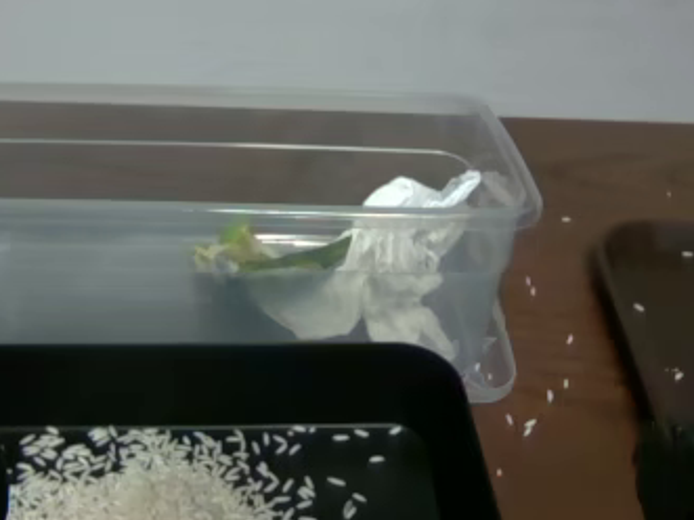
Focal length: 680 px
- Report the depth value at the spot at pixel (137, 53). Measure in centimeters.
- approximately 56.7 cm
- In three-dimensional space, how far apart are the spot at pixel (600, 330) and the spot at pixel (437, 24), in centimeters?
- approximately 29.7 cm
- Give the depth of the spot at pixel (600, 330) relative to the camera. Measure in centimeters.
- approximately 38.1 cm
